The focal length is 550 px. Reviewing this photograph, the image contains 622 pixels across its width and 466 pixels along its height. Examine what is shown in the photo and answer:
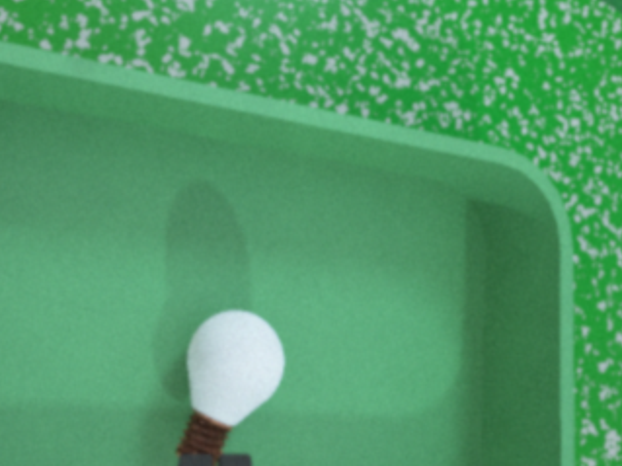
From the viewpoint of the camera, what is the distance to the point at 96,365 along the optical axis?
20.4 centimetres

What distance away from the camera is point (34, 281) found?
0.195m

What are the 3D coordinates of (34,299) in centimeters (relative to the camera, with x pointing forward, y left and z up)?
(19.4, 10.4, -2.5)

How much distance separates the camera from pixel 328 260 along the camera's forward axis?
0.254 metres

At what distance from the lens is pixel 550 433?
0.254 metres

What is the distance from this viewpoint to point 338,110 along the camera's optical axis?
0.869 ft

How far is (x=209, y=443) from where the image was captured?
0.653 feet

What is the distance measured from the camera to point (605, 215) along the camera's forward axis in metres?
0.339

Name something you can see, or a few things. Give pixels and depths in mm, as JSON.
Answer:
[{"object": "bulb", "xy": [229, 379], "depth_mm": 194}, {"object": "tray", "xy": [63, 375], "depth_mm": 198}]

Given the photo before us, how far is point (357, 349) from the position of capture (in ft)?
0.844

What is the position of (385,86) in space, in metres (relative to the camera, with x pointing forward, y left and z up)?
(0.278, -0.034, 0.072)
